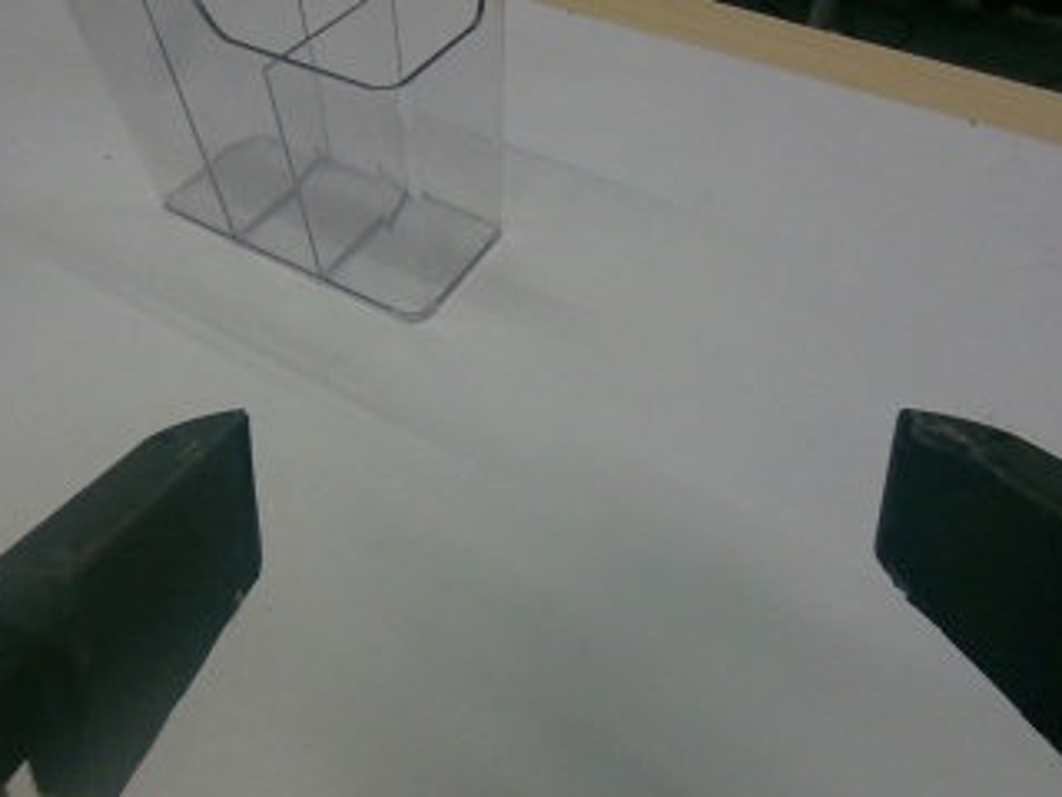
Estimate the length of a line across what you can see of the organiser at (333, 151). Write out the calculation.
Real size ≈ 12.7 cm
Edge pixels: (147, 161), (499, 161)
Apparent size = 499 - 147 = 352 px
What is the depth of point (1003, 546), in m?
0.07
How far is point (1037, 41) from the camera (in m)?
1.47
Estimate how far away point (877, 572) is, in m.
0.19
